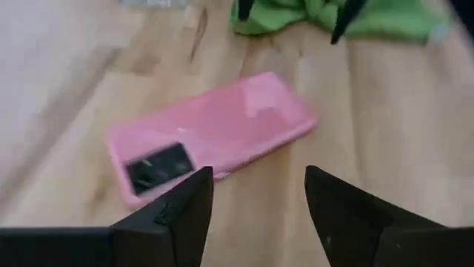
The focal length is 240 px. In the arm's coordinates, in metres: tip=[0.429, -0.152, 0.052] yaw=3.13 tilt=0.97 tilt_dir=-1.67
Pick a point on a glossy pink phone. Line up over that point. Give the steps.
Glossy pink phone: at (221, 128)
Where the gripper would land: (242, 217)
Offset right in the image ≈ -0.019 m
Offset up in the image ≈ 0.068 m
Image right, in the arm's axes = (cos(yaw), sin(yaw)) = (cos(3.13), sin(3.13)) = (-1.000, 0.012)
Image up, in the arm's axes = (-sin(yaw), cos(yaw)) = (-0.012, -1.000)
Move = offset right × image right + offset up × image up = -0.019 × (-1.000, 0.012) + 0.068 × (-0.012, -1.000) = (0.018, -0.068) m
Target = tip + move = (0.429, -0.152) + (0.018, -0.068) = (0.447, -0.220) m
Length of the move = √(0.018² + (-0.068)²) = 0.070 m
Already lined up (within 0.02 m)? 0.070 ≥ 0.02, so no
